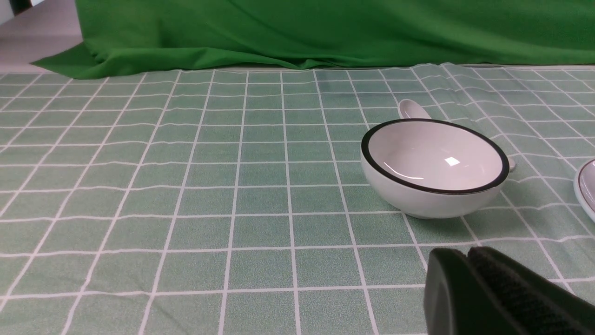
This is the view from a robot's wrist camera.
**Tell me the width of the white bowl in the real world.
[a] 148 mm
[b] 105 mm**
[b]

